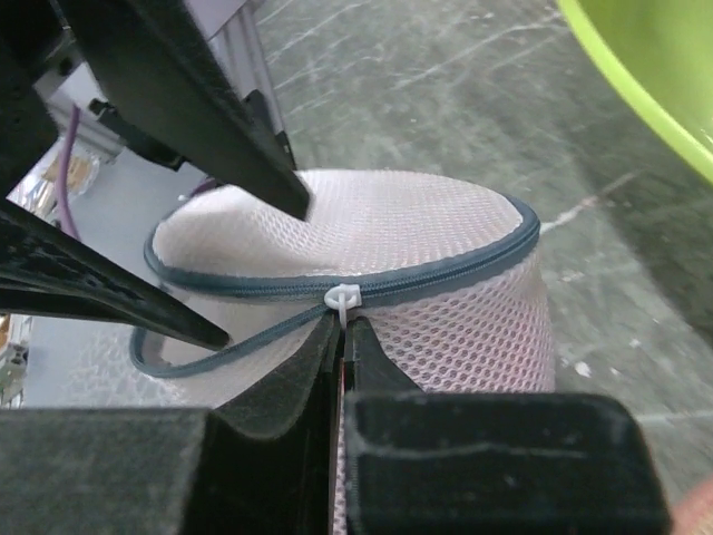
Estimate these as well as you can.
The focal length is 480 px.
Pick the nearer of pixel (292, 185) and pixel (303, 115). pixel (292, 185)
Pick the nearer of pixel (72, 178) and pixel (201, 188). pixel (201, 188)
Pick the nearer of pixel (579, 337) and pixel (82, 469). pixel (82, 469)
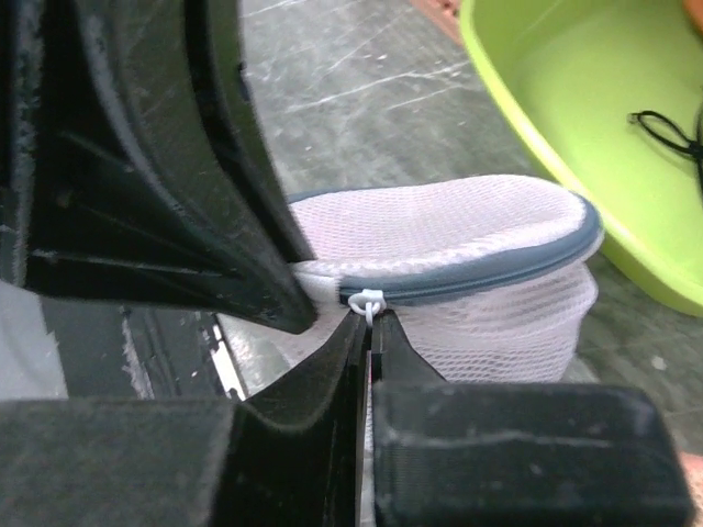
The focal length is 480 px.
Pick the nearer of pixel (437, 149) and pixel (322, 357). pixel (322, 357)
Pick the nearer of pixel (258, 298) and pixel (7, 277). pixel (7, 277)
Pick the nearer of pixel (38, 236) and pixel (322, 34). pixel (38, 236)
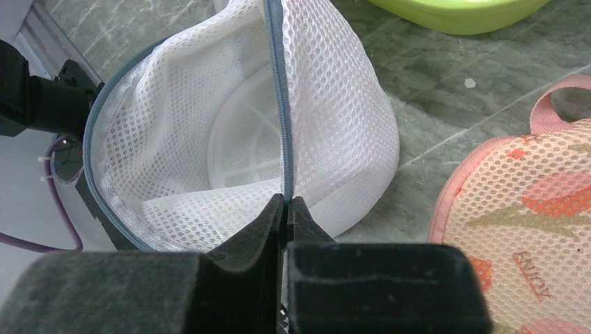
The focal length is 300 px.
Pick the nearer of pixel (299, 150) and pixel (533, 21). pixel (299, 150)
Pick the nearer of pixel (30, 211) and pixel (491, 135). pixel (491, 135)
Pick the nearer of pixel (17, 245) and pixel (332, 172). pixel (332, 172)
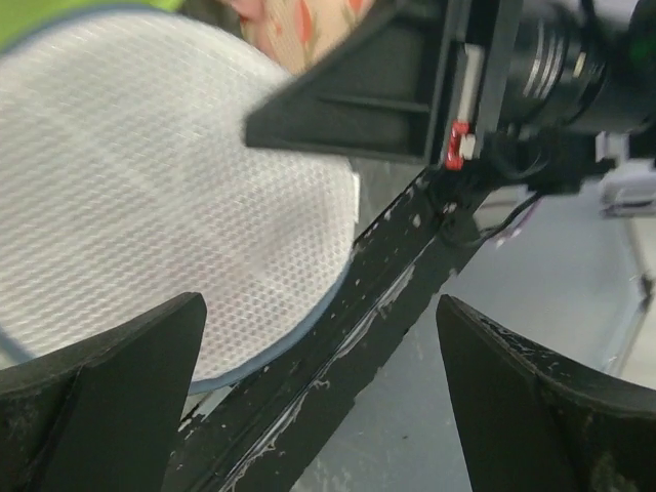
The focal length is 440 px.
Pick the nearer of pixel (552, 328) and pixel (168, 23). pixel (168, 23)
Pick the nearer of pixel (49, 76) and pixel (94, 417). pixel (94, 417)
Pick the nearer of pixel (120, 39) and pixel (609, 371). pixel (120, 39)
